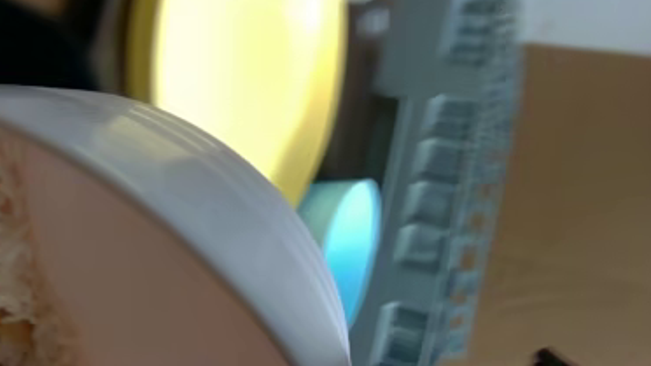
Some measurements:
How far is the spot at <142, 267> from me, looking through this camera?
12.0cm
In terms of distance to the camera, which is greater: the spot at <438, 156> or the spot at <305, 37>?
The spot at <438, 156>
please estimate depth for the spot at <272, 44>
32.6cm
Is the spot at <91, 244> more distant from the camera than 30cm? (Y/N)
N
camera to the spot at <410, 209> distance pls
50.5cm
What distance is the spot at <7, 295> from the camera at?
11.8cm
How long would a straight line from the spot at <91, 244> to the spot at <7, 295> be?
2.0cm
